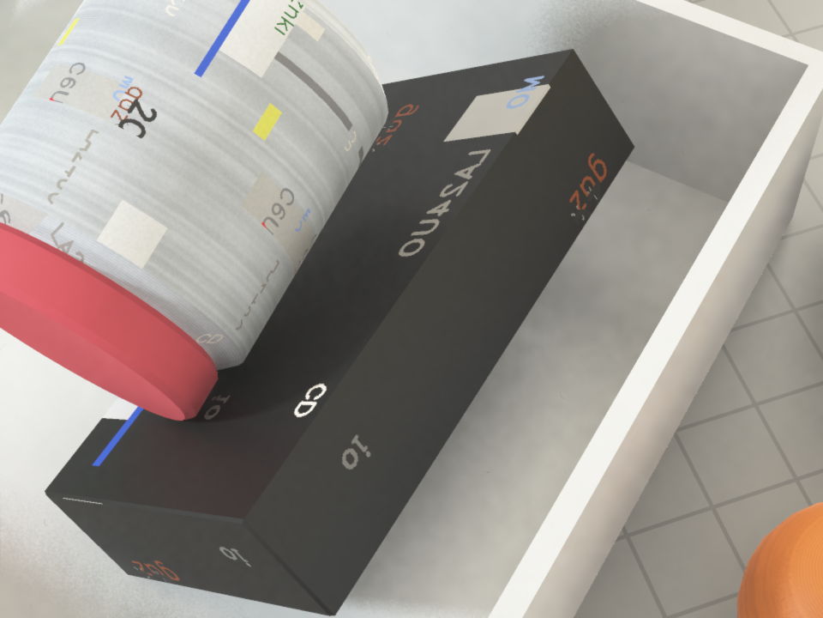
Input: I need to know which of the spot at pixel (699, 318) and the spot at pixel (604, 34) is farther from the camera.
Output: The spot at pixel (604, 34)
Input: What's the camera depth reading for the spot at pixel (340, 131), in m?
Output: 0.383 meters
Input: Checking: how far is the box at (361, 345) from my camera right now, in m?
Output: 0.377 meters
Input: Compare the depth of the spot at pixel (286, 197) and the spot at pixel (423, 111). Which is farther?
Output: The spot at pixel (423, 111)
Input: I'd like the distance from the camera to the spot at pixel (405, 396). Give it in m.
Output: 0.385 meters
Input: how far away is the spot at pixel (434, 592) from the camera in this shot
Give it in m.
Output: 0.429 meters
